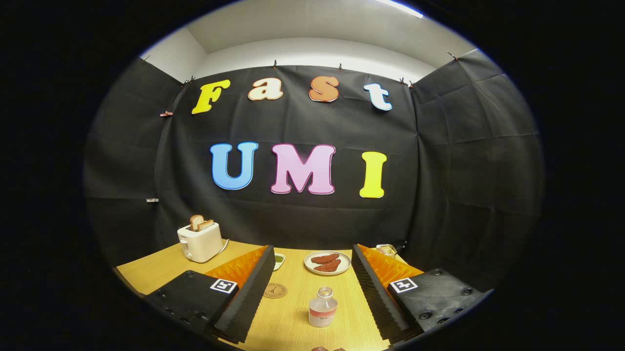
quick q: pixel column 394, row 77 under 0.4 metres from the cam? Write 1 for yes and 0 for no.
0

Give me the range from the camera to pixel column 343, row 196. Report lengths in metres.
0.840

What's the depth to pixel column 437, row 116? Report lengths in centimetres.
69.4

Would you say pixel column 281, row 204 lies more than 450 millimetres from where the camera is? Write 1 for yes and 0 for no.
1

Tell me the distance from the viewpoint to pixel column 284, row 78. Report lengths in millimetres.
816

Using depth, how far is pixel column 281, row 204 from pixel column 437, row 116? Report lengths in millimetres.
1121

